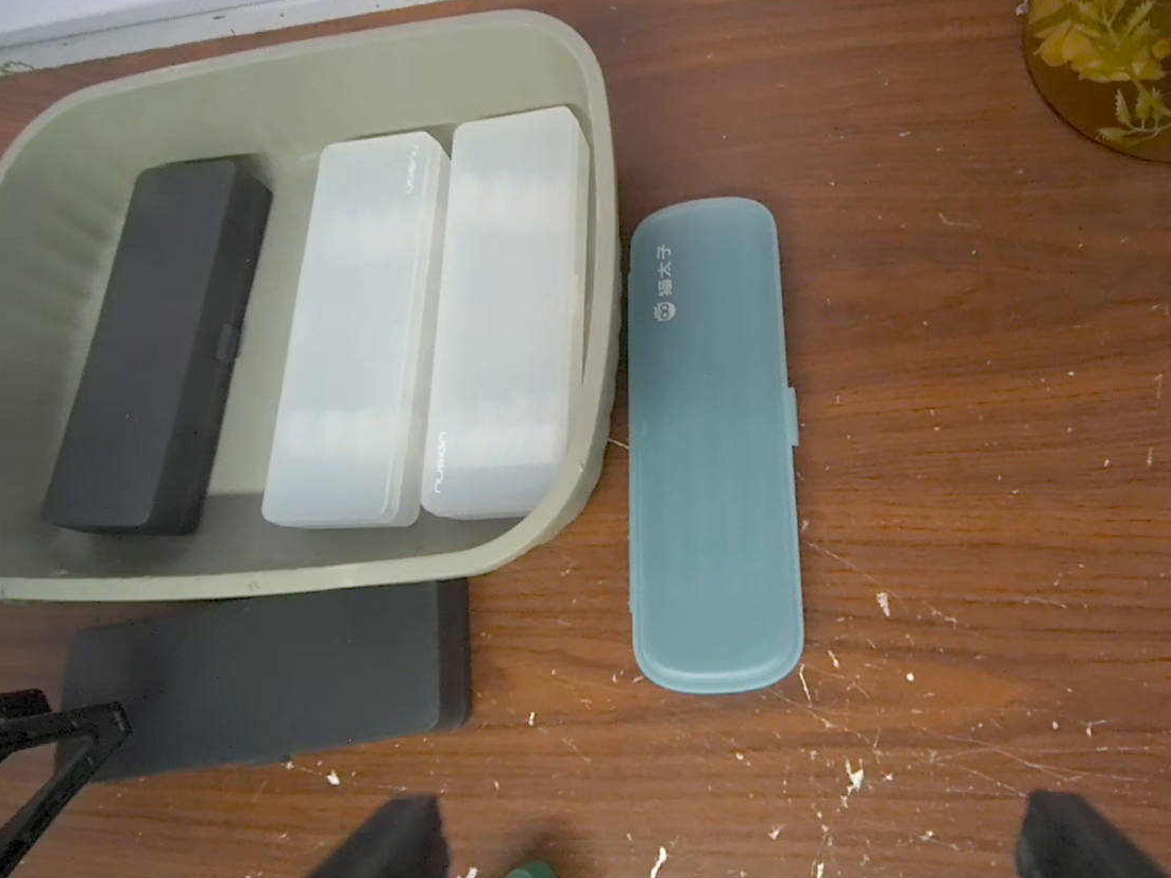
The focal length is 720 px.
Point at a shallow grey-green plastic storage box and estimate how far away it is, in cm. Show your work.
Position in the image: (269, 104)
Edge pixels: (234, 55), (279, 592)
Apparent size = sqrt((279 - 234)^2 + (592 - 55)^2) = 539 px
Actual size: about 26.7 cm
Depth = focal length * actual size / apparent size = 720 * 26.7 / 539 = 35.7 cm
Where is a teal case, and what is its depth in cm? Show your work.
Position in the image: (715, 578)
Edge pixels: (704, 200), (719, 692)
Apparent size = sqrt((719 - 704)^2 + (692 - 200)^2) = 492 px
Actual size: about 21.8 cm
Depth = focal length * actual size / apparent size = 720 * 21.8 / 492 = 31.9 cm
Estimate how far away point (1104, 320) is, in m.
0.330
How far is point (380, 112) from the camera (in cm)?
39.2
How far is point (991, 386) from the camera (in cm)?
33.1
